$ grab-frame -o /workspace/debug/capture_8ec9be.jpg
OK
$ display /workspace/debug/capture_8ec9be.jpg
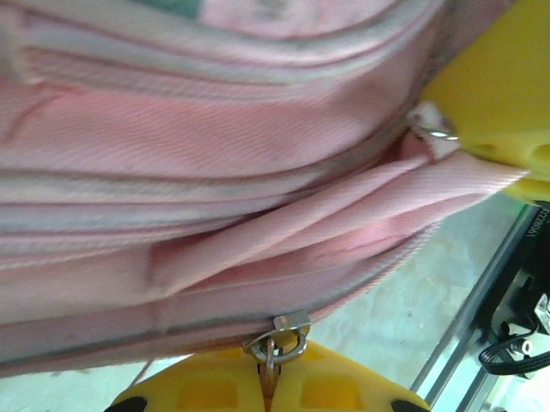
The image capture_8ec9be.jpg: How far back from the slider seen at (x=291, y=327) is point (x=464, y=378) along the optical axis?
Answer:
6.9 in
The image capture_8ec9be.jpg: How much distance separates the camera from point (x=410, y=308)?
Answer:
9.1 in
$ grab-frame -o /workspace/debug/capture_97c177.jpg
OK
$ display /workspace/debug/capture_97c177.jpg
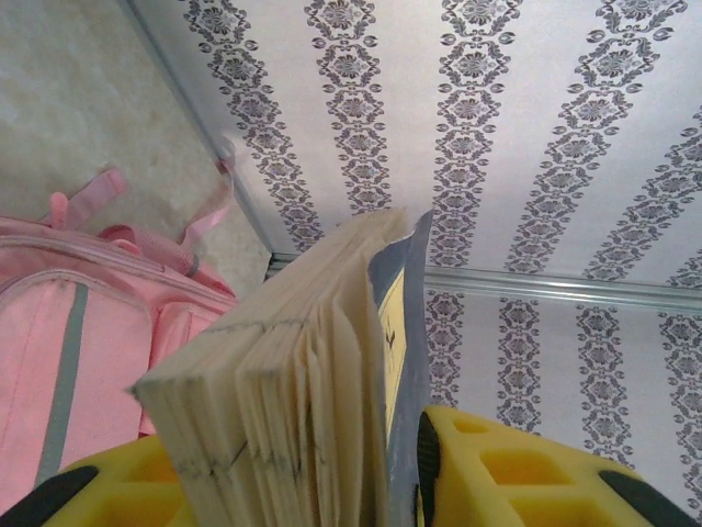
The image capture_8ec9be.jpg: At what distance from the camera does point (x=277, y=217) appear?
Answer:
2.9 in
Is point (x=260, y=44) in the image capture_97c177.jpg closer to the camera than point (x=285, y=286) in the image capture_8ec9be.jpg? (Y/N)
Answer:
N
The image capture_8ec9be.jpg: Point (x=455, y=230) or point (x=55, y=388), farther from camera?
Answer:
point (x=455, y=230)
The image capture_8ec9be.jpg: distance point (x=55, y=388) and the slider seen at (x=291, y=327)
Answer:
4.8 in
